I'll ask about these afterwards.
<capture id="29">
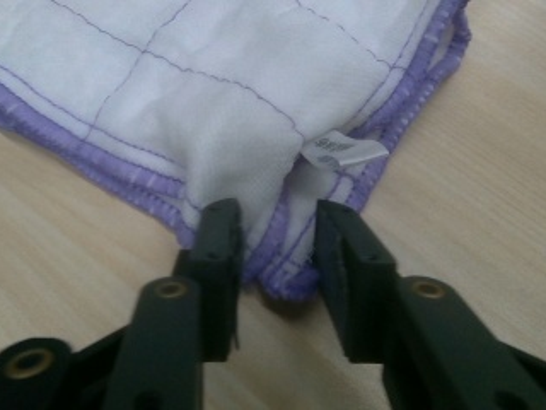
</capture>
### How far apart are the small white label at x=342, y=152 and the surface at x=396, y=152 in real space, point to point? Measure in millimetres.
Approx. 40 mm

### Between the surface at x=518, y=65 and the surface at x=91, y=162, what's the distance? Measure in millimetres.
Approx. 155 mm

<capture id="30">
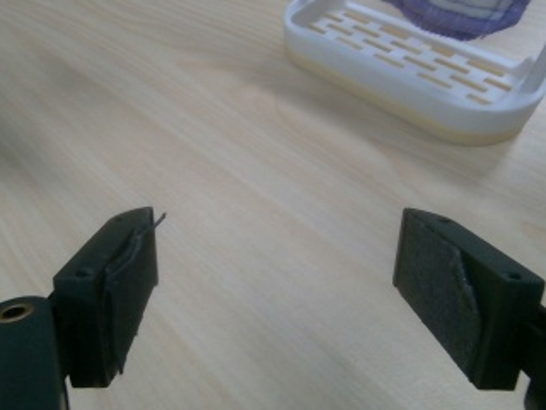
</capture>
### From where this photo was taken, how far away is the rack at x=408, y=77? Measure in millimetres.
Approx. 213 mm

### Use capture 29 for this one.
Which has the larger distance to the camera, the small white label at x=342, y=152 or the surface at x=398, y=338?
The small white label at x=342, y=152

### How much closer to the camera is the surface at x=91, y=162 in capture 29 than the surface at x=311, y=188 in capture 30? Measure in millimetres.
88 mm

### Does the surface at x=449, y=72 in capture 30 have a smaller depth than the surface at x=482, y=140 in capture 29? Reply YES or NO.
NO

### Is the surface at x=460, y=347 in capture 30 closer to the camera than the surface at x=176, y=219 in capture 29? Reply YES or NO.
YES

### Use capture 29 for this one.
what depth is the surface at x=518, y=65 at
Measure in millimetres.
Approx. 142 mm

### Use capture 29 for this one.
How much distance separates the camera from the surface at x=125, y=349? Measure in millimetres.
Approx. 52 mm

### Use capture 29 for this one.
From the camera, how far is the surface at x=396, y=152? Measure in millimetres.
Approx. 128 mm

